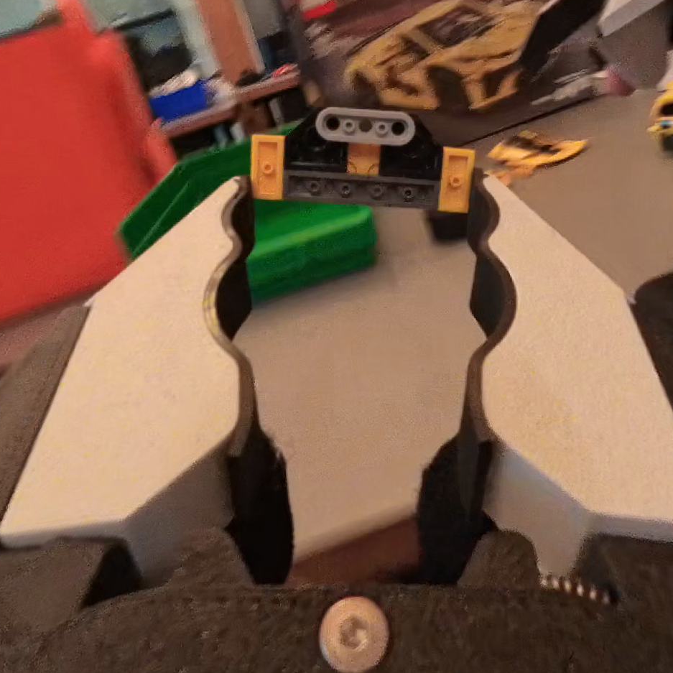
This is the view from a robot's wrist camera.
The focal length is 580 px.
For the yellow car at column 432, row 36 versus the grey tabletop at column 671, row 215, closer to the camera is the grey tabletop.
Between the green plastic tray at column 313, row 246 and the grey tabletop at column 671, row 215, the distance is 11.0 in.
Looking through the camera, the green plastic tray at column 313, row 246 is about 18.8 in away.
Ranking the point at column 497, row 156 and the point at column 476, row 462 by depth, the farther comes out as the point at column 497, row 156.
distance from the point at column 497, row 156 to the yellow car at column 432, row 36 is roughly 7.7 in
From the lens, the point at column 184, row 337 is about 3.5 in away.
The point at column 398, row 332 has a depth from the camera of 15.7 in.
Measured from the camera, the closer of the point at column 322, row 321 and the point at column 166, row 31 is the point at column 322, row 321.
